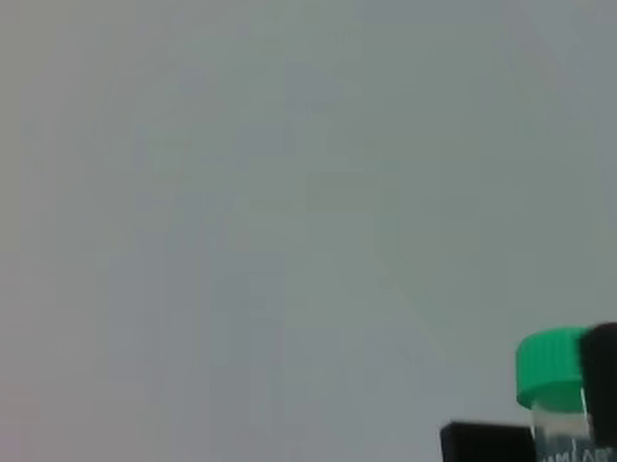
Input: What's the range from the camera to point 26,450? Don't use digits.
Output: thirty-nine centimetres
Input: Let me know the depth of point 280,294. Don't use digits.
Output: forty-four centimetres
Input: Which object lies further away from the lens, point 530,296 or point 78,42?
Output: point 530,296
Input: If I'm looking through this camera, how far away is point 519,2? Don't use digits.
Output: fifty-three centimetres
